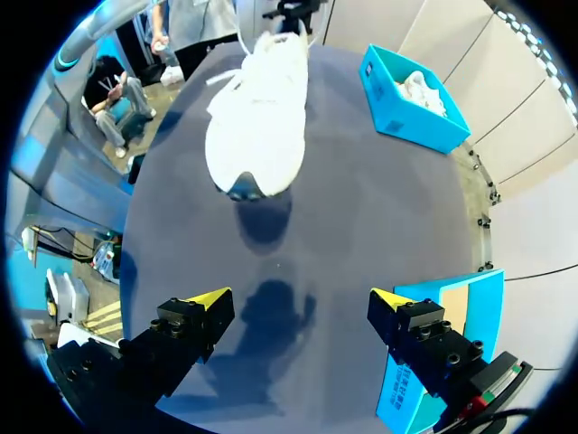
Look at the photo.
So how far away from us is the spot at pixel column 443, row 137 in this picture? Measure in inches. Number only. 16.5
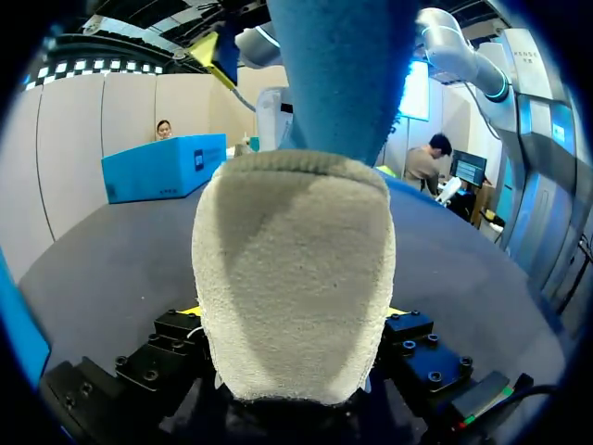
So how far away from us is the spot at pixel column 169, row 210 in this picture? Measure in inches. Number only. 12.9
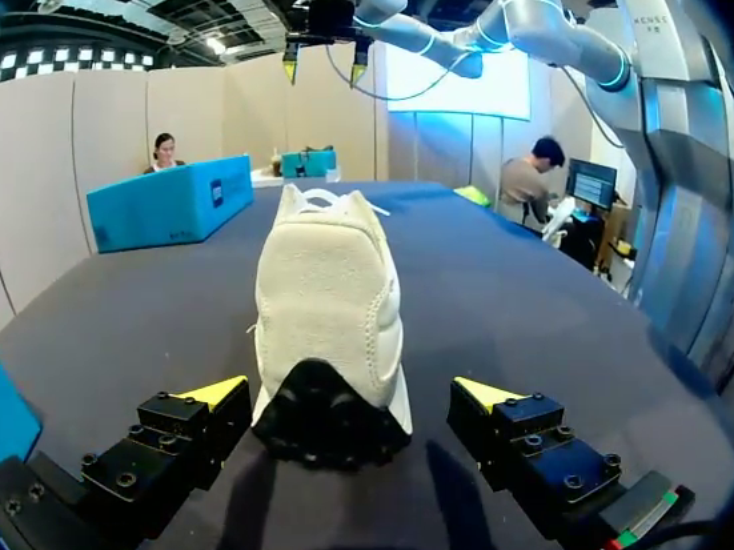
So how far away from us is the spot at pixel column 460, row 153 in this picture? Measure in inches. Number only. 81.9
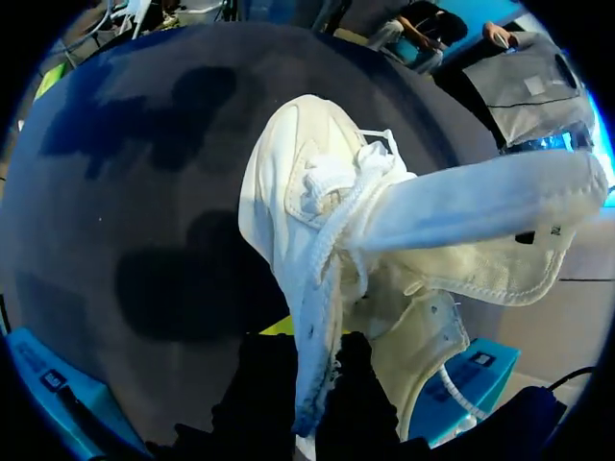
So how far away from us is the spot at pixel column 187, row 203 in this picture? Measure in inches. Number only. 7.3
